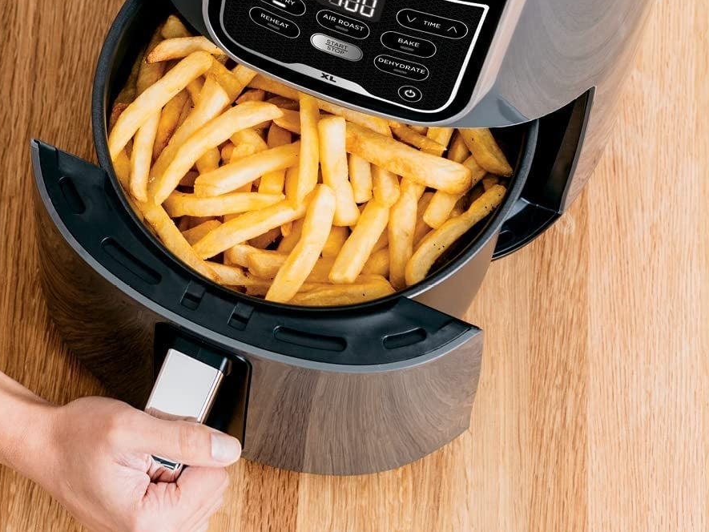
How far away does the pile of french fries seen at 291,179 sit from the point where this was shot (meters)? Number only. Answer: 0.853
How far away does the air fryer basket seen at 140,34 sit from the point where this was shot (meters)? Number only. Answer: 0.879
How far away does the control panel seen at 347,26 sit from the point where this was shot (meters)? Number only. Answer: 0.755
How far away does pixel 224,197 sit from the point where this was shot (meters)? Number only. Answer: 0.834
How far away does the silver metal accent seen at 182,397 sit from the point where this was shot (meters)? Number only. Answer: 0.788
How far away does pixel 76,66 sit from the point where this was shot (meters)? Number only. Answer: 1.014
